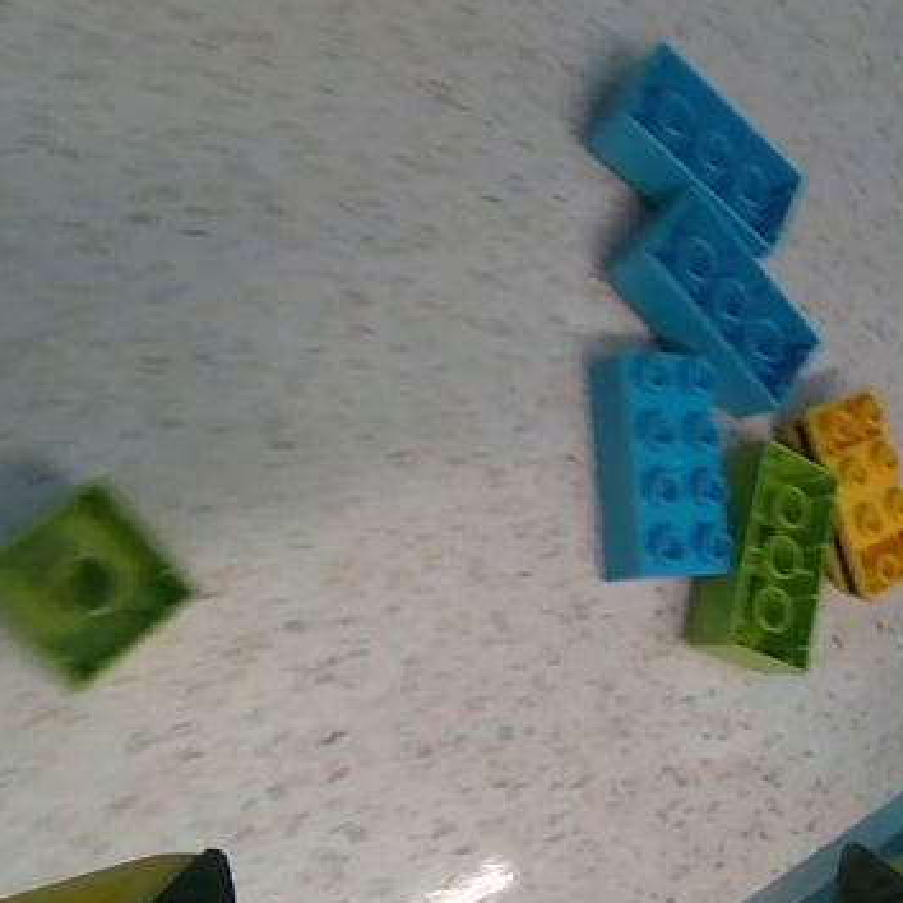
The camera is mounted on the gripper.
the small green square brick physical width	3.1 centimeters
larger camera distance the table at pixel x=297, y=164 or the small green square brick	the table
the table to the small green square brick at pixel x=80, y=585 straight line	12.2 centimeters
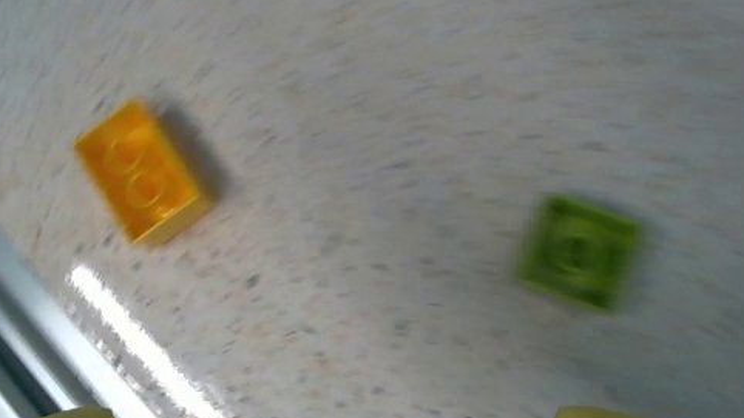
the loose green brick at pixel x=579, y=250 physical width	3.3 centimeters
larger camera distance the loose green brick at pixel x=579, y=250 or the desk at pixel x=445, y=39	the desk
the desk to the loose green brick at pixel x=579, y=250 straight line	9.6 centimeters
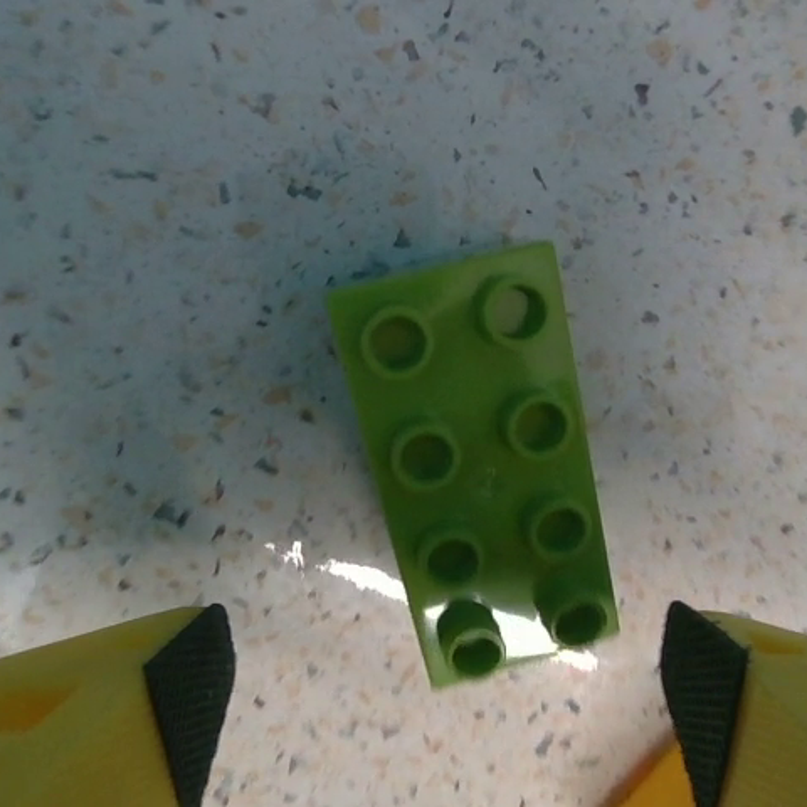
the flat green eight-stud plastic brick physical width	3.1 centimeters
